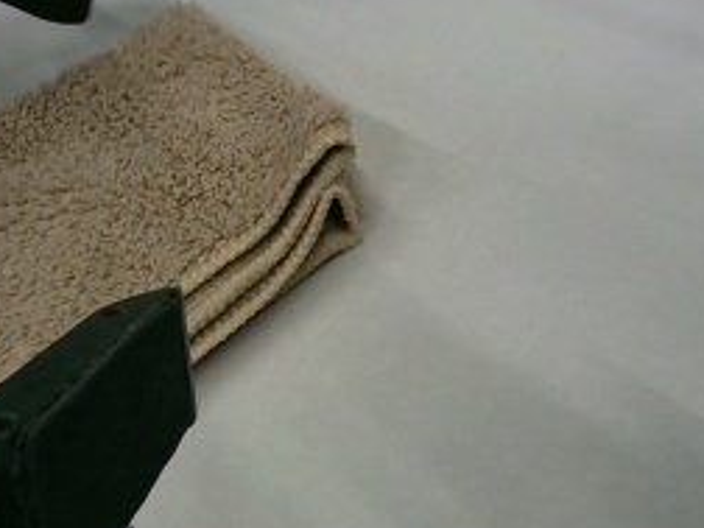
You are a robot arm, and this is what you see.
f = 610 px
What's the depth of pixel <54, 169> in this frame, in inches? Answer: 7.7
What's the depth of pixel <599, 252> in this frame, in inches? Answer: 5.7
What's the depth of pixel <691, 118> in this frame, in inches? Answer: 6.2
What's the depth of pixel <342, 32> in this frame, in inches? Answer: 8.8
